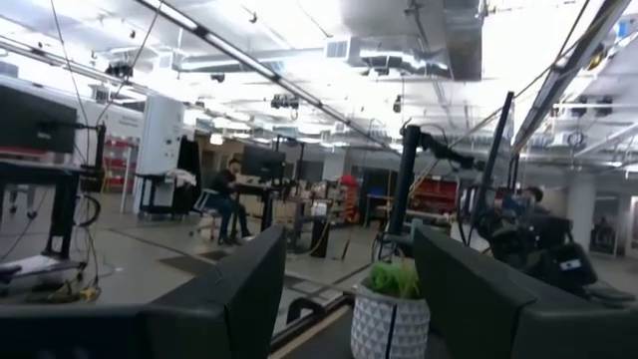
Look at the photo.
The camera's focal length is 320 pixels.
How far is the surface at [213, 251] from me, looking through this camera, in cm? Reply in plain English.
From the viewpoint of this photo, the surface at [213, 251] is 309.1 cm away.

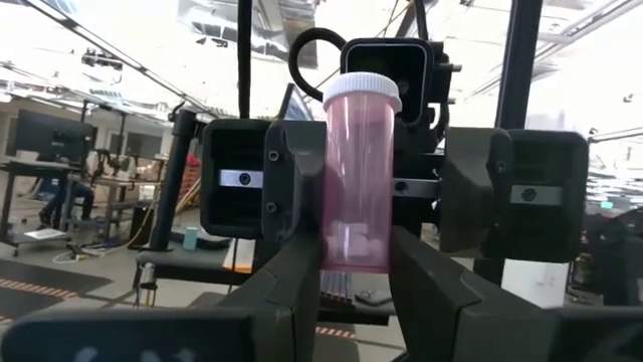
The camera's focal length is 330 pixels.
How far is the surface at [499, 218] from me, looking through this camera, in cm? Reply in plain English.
From the viewpoint of this photo, the surface at [499, 218] is 15.1 cm away.

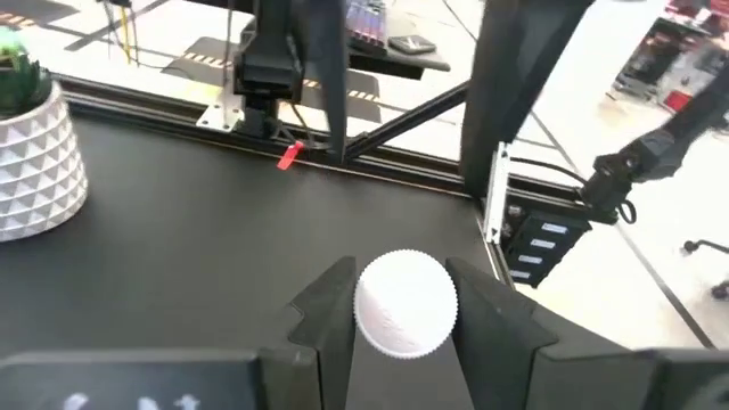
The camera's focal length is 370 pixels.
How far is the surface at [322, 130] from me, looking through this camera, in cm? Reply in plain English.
From the viewpoint of this photo, the surface at [322, 130] is 59.9 cm away.

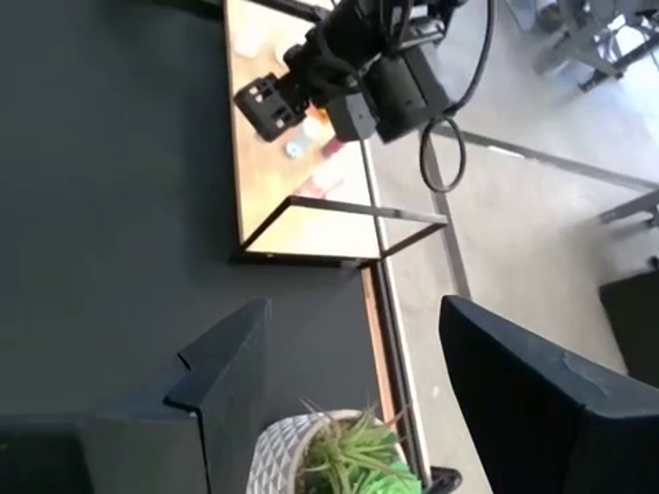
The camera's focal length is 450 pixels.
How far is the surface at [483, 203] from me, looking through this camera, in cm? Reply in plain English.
From the viewpoint of this photo, the surface at [483, 203] is 225.0 cm away.

